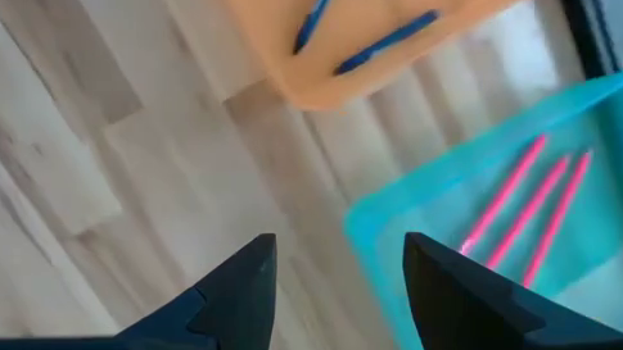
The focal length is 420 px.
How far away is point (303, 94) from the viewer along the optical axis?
28.8 centimetres

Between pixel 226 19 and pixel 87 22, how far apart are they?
8.3 cm

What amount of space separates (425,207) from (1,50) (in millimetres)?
298

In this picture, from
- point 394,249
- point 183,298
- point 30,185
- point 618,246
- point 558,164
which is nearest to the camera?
point 183,298

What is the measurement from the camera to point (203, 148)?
275 mm

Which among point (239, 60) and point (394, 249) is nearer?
point (239, 60)

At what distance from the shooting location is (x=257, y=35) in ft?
0.902

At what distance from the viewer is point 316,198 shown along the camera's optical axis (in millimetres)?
300

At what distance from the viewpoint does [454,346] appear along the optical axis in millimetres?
79

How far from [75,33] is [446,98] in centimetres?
25.6

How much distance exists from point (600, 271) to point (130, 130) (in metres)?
0.416

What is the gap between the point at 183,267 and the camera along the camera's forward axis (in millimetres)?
280

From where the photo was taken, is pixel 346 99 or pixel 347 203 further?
pixel 347 203

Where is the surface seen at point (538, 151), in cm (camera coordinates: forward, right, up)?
(34.6, 18.8, 1.9)

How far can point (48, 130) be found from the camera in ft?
0.814

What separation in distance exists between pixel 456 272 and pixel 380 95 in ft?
0.778

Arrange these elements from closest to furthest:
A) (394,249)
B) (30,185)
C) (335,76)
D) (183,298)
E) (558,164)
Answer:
(183,298) → (30,185) → (335,76) → (394,249) → (558,164)

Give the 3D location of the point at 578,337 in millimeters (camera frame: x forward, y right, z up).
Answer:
(58, 37, -23)

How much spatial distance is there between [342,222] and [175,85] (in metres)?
0.150

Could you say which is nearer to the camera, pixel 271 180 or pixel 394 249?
pixel 271 180

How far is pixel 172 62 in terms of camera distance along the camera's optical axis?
0.863ft

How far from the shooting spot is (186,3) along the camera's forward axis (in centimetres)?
26.1

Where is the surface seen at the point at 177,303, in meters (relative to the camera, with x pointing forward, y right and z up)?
(0.068, -0.022, -0.021)
